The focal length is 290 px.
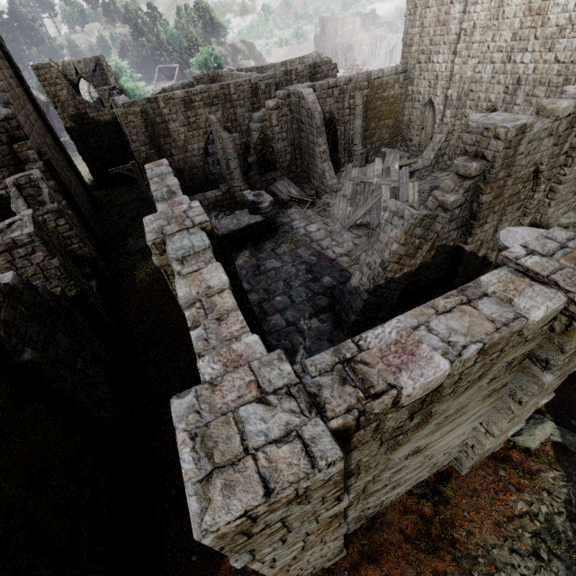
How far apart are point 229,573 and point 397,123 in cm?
2800

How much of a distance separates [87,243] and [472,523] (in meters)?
18.2

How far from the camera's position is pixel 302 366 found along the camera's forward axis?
125 inches

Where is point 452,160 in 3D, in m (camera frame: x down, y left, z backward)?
(-9.38, -12.09, -21.20)

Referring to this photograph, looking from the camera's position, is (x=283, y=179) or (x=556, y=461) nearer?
(x=556, y=461)

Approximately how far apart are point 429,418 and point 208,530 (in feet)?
10.2

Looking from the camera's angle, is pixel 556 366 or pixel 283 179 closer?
pixel 556 366

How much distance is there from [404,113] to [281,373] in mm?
26752

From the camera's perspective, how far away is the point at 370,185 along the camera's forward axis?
1773 cm

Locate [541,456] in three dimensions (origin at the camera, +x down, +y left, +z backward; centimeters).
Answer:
(422, -633, -720)

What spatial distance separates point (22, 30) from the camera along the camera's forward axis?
3137 inches

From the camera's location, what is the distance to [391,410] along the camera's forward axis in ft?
10.1

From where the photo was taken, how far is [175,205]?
684 centimetres

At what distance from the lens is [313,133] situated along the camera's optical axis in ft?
60.0

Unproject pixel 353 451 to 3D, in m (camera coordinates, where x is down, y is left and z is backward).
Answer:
(1.84, -0.74, -3.25)

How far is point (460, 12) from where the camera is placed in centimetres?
1722

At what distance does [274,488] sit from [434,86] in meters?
26.3

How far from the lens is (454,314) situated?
137 inches

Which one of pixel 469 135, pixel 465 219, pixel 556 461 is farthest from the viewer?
pixel 465 219

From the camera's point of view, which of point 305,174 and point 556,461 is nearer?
point 556,461

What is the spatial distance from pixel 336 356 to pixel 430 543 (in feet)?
20.2

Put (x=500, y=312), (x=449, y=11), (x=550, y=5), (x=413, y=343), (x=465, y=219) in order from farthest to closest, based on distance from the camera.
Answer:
(x=449, y=11) > (x=550, y=5) > (x=465, y=219) > (x=500, y=312) > (x=413, y=343)

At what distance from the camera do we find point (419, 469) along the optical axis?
18.7 ft
